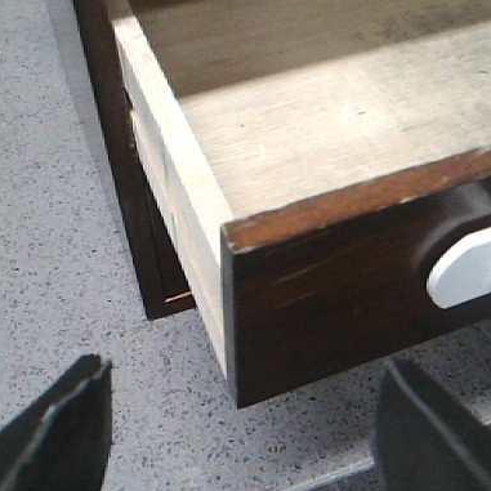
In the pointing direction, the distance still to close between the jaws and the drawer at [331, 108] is 18.3 cm.
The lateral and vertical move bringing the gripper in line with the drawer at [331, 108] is 4.1 cm to the right and 2.0 cm up.
